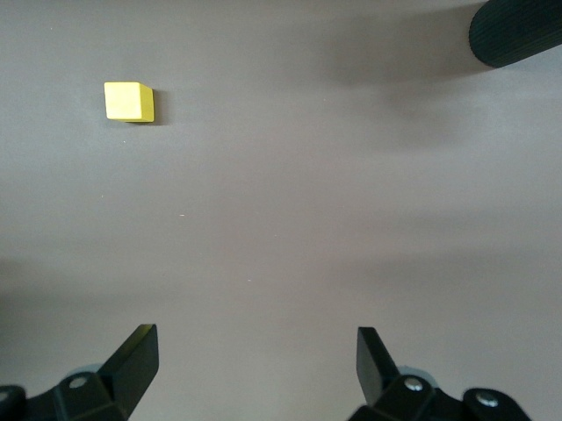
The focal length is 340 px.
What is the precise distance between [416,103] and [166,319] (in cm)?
53.7

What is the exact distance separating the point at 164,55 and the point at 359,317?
1.703 ft

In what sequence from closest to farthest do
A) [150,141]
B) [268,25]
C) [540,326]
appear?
1. [268,25]
2. [150,141]
3. [540,326]

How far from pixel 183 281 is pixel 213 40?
381 millimetres

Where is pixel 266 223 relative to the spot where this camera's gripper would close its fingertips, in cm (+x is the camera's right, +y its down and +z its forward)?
(-1.6, -4.2, 38.3)

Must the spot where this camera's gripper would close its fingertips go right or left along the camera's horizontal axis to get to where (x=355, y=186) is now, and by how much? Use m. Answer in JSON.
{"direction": "right", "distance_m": 0.124}

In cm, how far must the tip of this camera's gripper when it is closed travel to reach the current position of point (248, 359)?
47.4

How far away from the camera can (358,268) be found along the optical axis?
55.9cm

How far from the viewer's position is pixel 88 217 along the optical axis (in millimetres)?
548

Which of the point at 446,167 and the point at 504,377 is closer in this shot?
the point at 446,167

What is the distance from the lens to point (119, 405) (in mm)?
117

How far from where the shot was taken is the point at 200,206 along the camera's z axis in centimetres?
54.3

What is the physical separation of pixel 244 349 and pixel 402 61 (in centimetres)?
53.0

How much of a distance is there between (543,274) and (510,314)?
85mm

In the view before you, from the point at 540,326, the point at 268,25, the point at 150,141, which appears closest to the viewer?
the point at 268,25

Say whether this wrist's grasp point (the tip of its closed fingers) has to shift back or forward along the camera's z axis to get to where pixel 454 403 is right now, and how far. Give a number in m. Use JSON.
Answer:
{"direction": "back", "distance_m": 0.061}

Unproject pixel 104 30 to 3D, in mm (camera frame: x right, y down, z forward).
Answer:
(-263, -268, 496)

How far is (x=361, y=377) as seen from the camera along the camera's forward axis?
0.138m

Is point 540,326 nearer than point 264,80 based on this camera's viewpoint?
No

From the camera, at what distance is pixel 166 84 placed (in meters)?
0.509

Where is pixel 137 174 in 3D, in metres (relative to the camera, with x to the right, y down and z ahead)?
(-0.230, -0.058, 0.534)

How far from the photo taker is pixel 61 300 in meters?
0.574

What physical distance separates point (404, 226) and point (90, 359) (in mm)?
586

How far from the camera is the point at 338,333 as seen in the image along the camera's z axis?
1.905 feet

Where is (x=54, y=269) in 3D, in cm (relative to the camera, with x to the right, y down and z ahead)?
(-38.3, 9.7, 56.4)

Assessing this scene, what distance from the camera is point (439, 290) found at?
56.5 centimetres
